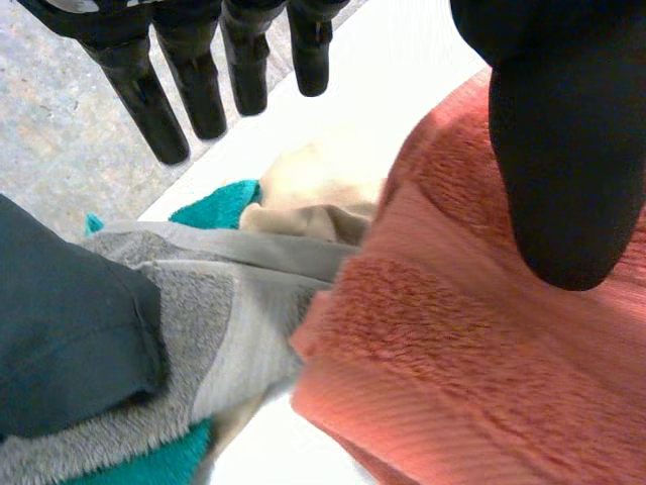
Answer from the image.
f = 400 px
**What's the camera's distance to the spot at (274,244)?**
212mm

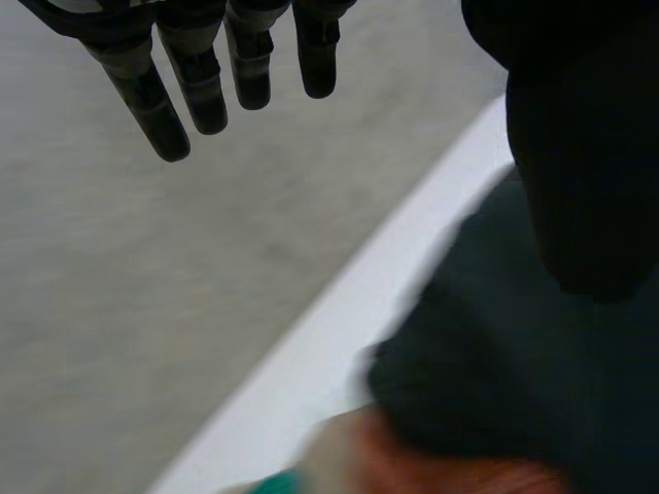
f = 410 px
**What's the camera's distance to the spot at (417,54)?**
795mm

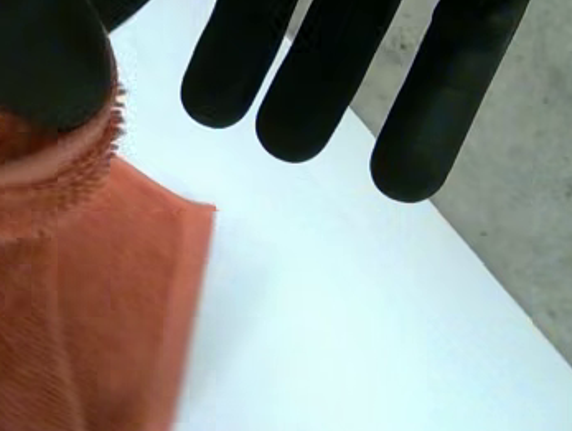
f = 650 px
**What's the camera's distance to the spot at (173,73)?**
477mm

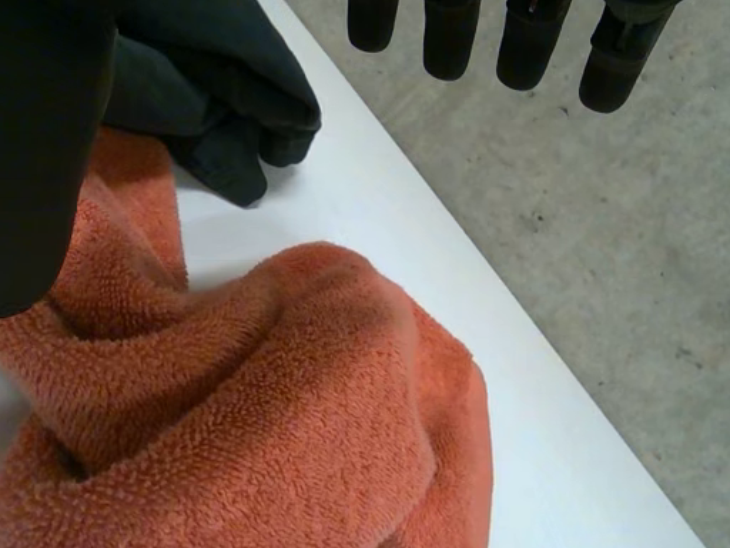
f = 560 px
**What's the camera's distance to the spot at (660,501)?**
601mm

